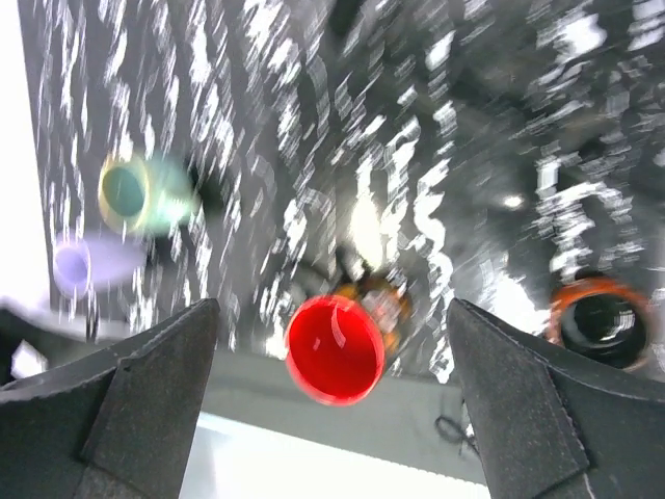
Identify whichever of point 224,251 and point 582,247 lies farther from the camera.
point 224,251
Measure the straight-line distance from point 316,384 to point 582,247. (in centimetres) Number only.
29.1
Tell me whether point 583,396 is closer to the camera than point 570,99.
Yes
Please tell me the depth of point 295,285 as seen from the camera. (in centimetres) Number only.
53.0
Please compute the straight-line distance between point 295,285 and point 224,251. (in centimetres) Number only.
12.0
